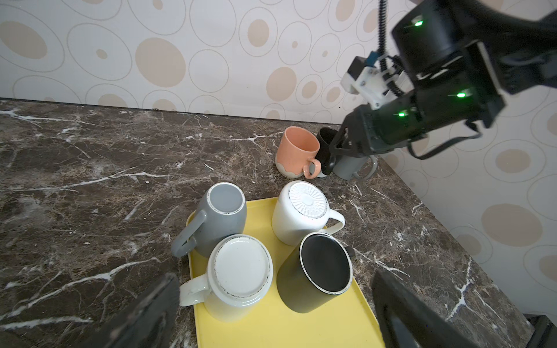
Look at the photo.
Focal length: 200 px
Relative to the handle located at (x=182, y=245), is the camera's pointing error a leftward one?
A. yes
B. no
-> B
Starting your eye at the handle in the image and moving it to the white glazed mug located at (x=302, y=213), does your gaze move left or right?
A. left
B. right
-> B
